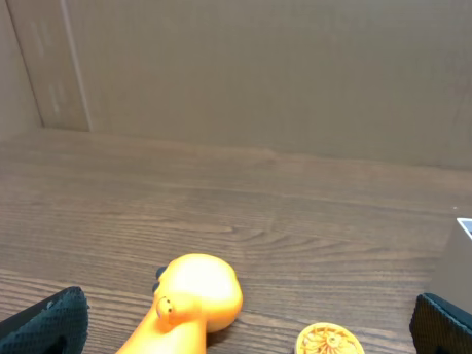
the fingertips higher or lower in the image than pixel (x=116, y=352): higher
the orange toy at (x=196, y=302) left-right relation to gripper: left
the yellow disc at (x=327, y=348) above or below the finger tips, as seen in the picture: below
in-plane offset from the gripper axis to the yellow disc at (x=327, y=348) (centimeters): 5.6 right; 14.4 down
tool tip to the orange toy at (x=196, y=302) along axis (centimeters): 10.2
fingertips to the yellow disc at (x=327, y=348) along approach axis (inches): 3.8
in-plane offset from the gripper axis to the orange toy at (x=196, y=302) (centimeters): 3.8 left; 10.2 down
